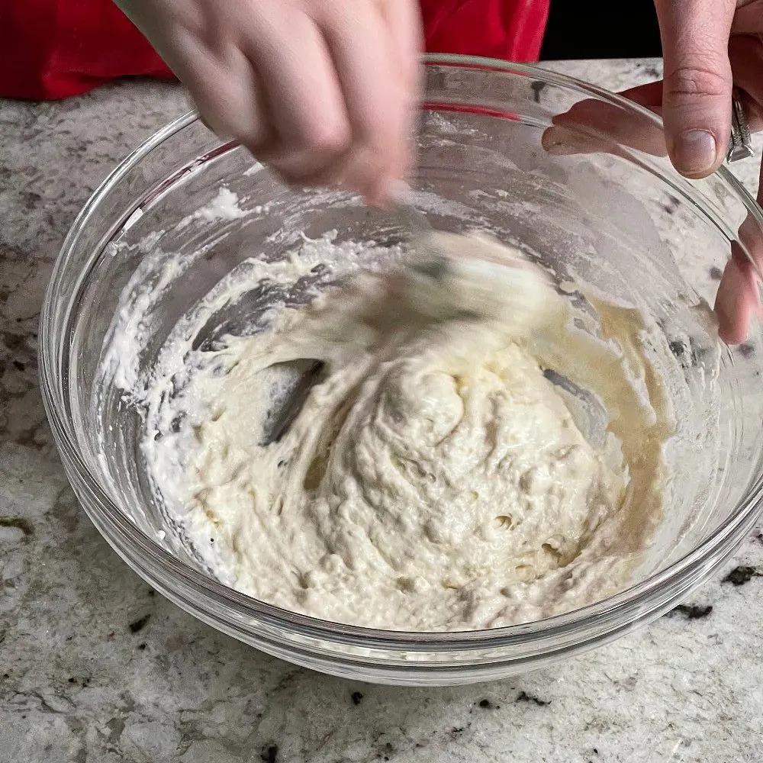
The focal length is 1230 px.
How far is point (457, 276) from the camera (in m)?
0.394
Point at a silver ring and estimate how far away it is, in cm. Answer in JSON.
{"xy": [739, 132], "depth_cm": 37.2}
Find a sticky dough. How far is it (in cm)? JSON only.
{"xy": [424, 459], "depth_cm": 39.2}
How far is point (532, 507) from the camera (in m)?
0.385
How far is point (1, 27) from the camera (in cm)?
45.5
